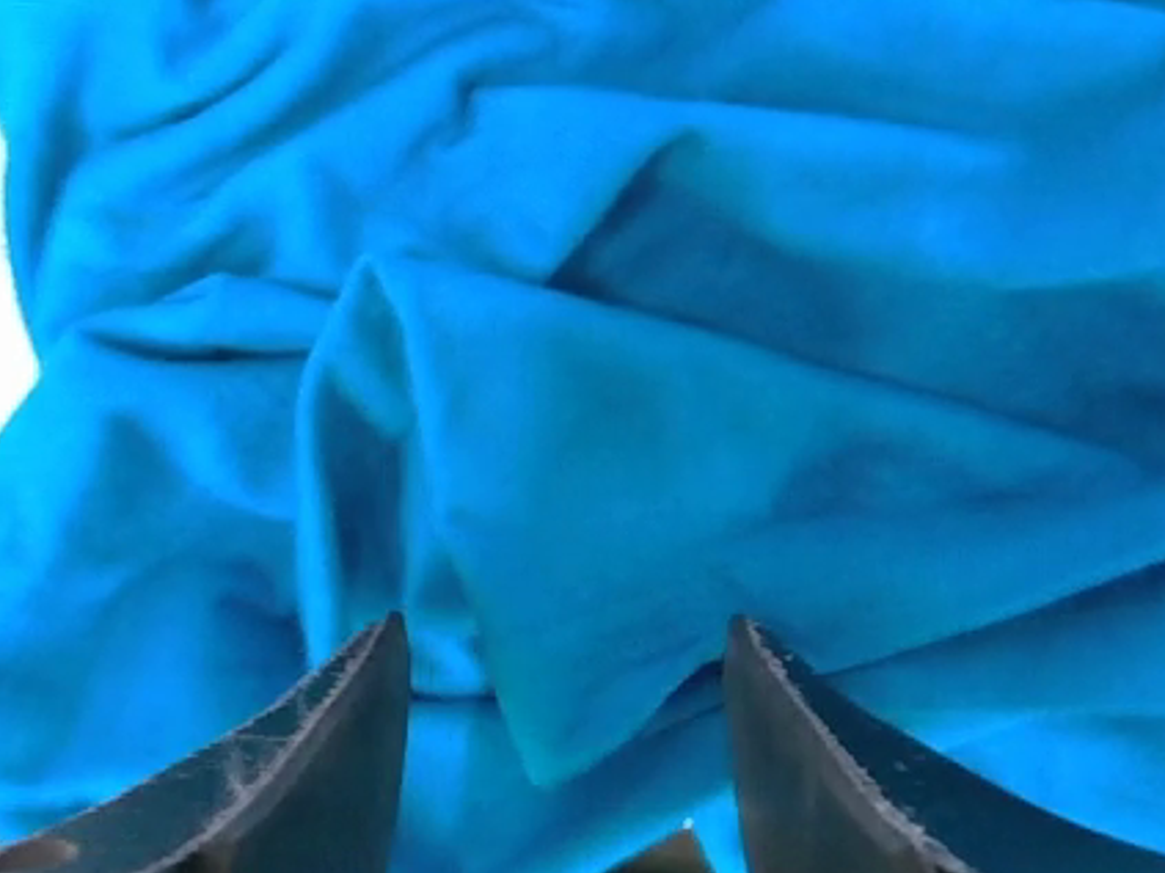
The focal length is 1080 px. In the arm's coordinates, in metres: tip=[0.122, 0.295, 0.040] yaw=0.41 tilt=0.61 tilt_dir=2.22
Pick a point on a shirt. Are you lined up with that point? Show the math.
Shirt: pixel (640, 389)
Going straight down, the gripper lands at: (564, 651)
Gap right in the image ≈ 0.010 m
Gap up in the image ≈ 0.036 m
Image right, in the arm's axes = (cos(yaw), sin(yaw)) = (cos(0.41), sin(0.41)) = (0.917, 0.399)
Image up, in the arm's axes = (-sin(yaw), cos(yaw)) = (-0.399, 0.917)
Move = gap right × image right + gap up × image up = 0.010 × (0.917, 0.399) + 0.036 × (-0.399, 0.917) = (-0.005, 0.037) m
Target = tip + move = (0.122, 0.295) + (-0.005, 0.037) = (0.117, 0.332) m
Distance to move = √((-0.005)² + 0.037²) = 0.037 m
Lined up (within 0.02 m)? 0.037 ≥ 0.02, so no
